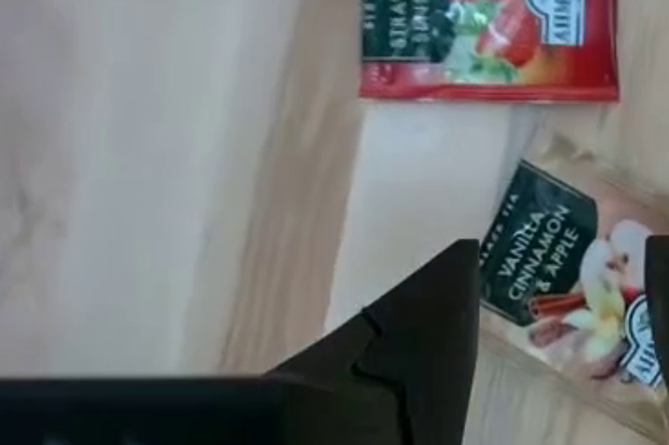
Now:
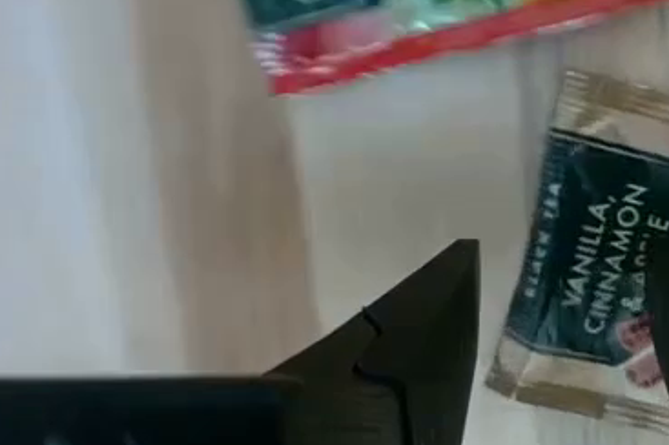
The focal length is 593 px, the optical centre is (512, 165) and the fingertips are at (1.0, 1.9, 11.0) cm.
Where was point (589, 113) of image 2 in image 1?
[547, 156]
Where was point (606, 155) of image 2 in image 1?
[549, 184]
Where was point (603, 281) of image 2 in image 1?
[528, 264]
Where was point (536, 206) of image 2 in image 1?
[500, 207]
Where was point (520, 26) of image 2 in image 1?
[518, 96]
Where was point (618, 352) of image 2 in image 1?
[526, 317]
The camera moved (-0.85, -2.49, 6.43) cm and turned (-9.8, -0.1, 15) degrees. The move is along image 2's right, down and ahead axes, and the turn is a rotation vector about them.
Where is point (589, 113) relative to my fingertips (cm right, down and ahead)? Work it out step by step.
In image 1: (547, 156)
Lens distortion: small
Without the rotation = (547, 156) rotated by (9.8, 0.1, -15) degrees = (532, 45)
Parallax in y = 45 − 113 = -68 px
Pixels from centre = 45 − 165 = -120 px
Depth = (focal length × move down − pixels from centre × move ahead) ÷ parallax = (593 × (-2.49) − (-120) × 6.43) ÷ (-68) = (-1476.57 − (-771.6)) ÷ (-68) = -704.97 ÷ (-68) = 10.4 cm
Right of the camera = (x − centre x) × depth ÷ focal length = (589 − 512) × 10.4 ÷ 593 = 1.4 cm
Down from the camera = (y − centre y) × depth ÷ focal length = (113 − 165) × 10.4 ÷ 593 = -0.9 cm
Offset = (right, down, depth) − fingertips = (1.4, -0.9, 10.4) − (1.0, 1.9, 11.0) = (0.4, -2.8, -0.6) cm
Between the fingers? no
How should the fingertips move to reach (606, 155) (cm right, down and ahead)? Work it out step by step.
In image 1: (549, 184)
Lens distortion: small
Without the rotation = (549, 184) rotated by (9.8, 0.1, -15) degrees = (541, 73)
Parallax in y = 73 − 155 = -82 px
Pixels from centre = 73 − 165 = -92 px
Depth = (focal length × move down − pixels from centre × move ahead) ÷ parallax = (593 × (-2.49) − (-92) × 6.43) ÷ (-82) = (-1476.57 − (-591.56)) ÷ (-82) = -885.01 ÷ (-82) = 10.8 cm
Right of the camera = (x − centre x) × depth ÷ focal length = (606 − 512) × 10.8 ÷ 593 = 1.7 cm
Down from the camera = (y − centre y) × depth ÷ focal length = (155 − 165) × 10.8 ÷ 593 = -0.2 cm
Offset = (right, down, depth) − fingertips = (1.7, -0.2, 10.8) − (1.0, 1.9, 11.0) = (0.7, -2.1, -0.2) cm
Between the fingers? no
